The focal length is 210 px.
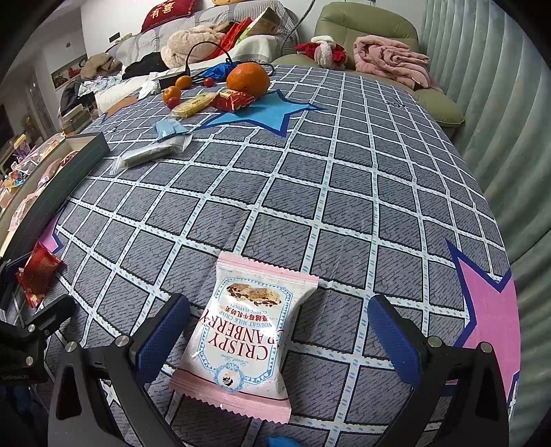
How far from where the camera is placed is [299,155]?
0.183 metres

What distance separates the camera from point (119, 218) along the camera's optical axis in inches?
5.70

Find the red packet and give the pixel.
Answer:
[38,271]

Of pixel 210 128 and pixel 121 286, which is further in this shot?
pixel 210 128

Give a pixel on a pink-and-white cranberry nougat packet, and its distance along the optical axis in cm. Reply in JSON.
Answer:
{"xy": [248, 337], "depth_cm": 8.9}

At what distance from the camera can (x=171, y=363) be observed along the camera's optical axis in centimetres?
8.8

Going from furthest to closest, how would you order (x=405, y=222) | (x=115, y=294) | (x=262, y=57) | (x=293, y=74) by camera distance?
(x=262, y=57) > (x=293, y=74) > (x=405, y=222) > (x=115, y=294)

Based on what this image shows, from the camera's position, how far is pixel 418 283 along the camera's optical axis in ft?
0.375

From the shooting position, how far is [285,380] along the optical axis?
8.8 cm

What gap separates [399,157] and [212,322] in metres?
0.227

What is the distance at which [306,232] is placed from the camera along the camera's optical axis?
13.6 centimetres

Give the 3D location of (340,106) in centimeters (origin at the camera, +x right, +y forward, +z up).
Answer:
(9.4, 26.5, 19.1)

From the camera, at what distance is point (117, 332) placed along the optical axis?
0.309ft

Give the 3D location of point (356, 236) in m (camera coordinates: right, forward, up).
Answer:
(0.052, 0.134, -0.001)

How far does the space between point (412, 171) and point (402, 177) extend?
0.82 inches

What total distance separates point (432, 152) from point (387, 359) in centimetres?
25.3

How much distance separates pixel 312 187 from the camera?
160 mm

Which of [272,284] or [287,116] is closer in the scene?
[272,284]

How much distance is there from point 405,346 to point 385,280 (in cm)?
5.9
